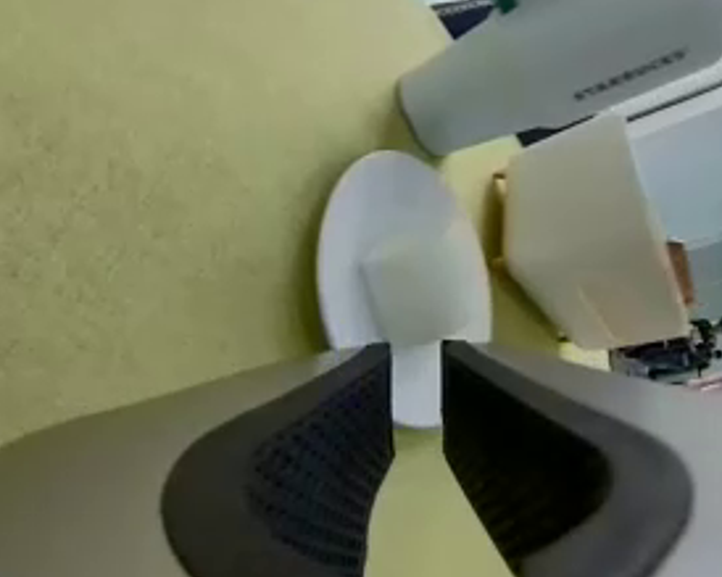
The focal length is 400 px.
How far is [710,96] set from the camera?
8.417 feet

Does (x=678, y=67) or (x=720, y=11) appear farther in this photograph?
(x=678, y=67)

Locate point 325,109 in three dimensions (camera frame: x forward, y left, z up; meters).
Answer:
(0.201, 0.021, 0.095)

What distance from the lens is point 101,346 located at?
121 millimetres

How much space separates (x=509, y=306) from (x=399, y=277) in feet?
0.53

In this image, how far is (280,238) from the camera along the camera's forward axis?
6.86 inches

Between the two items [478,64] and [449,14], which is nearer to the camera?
[478,64]

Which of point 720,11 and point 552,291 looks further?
point 552,291

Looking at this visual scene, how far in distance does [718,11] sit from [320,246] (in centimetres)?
23.4

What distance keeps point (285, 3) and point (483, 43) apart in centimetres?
12.2

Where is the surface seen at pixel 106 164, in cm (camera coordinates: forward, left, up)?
(12.2, 8.8, 3.7)

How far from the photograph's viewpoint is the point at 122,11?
0.12 m

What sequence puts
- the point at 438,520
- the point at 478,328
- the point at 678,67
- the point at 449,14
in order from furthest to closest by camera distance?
the point at 449,14
the point at 478,328
the point at 438,520
the point at 678,67

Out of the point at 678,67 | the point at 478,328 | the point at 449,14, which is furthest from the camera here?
the point at 449,14

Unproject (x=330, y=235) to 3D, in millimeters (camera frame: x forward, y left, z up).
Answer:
(187, 14, 24)

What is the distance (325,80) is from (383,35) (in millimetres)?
92

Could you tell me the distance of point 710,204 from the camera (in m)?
3.48

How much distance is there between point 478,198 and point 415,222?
0.11 m

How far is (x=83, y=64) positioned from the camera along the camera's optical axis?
0.370ft

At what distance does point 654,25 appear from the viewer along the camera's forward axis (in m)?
0.14

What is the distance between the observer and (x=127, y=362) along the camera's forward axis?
0.13 m

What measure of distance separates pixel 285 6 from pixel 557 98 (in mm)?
169

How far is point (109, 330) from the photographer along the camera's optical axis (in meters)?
0.12
